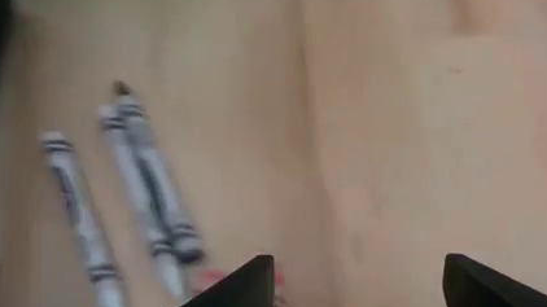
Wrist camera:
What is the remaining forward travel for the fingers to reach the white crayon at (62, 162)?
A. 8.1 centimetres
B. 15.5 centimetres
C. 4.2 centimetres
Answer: A
